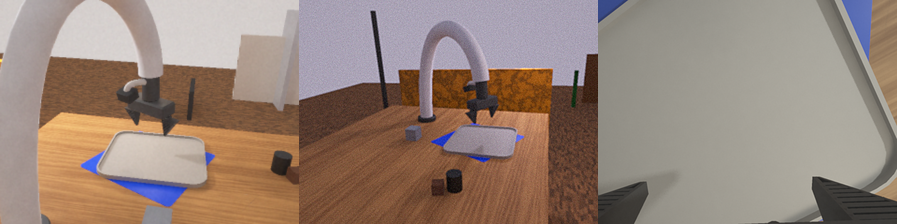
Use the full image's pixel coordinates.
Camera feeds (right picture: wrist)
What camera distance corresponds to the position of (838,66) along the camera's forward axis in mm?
171

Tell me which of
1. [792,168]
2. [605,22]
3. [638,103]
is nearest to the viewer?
[605,22]

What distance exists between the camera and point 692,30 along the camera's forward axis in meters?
0.160

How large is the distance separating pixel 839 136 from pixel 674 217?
17.7cm

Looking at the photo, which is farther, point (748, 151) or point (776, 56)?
point (748, 151)

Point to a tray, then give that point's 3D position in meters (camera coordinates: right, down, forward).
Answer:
(738, 109), at (-0.008, -0.003, 0.180)

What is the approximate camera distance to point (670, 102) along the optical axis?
0.581ft

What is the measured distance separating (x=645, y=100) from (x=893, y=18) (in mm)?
206

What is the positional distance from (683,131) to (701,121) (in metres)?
0.018

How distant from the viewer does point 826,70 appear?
0.171m

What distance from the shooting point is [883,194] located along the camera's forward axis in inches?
8.46

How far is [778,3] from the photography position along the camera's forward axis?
156 mm

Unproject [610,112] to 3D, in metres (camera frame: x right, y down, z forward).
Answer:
(-0.115, 0.001, 0.179)

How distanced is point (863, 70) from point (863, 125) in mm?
49

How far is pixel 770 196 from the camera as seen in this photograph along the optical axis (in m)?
0.208

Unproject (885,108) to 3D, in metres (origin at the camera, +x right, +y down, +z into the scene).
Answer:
(0.112, -0.003, 0.174)

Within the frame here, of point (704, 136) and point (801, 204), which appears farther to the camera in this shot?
point (801, 204)

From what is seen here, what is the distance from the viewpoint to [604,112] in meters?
0.179
